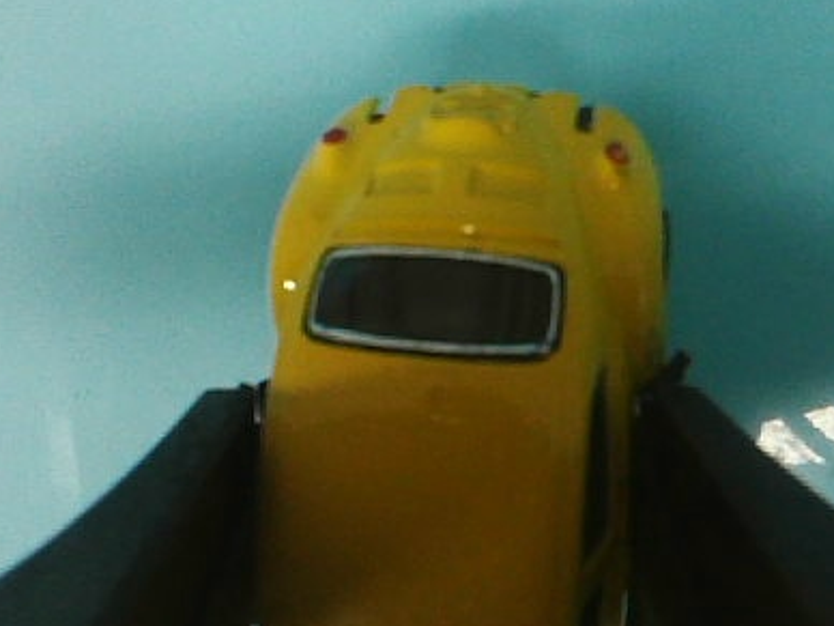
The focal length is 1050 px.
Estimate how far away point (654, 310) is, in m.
0.12
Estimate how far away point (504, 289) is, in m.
0.11
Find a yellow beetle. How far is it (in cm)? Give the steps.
Position in the image: (469, 257)
Edge pixels: (264, 417), (629, 435)
Size in pixels = sqrt((629 - 264)^2 + (435 - 417)^2) = 365 px
True size: about 3.9 cm
Depth = focal length * true size / size in pixels = 1050 * 3.9 / 365 = 11.2 cm
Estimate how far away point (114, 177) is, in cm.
18.0
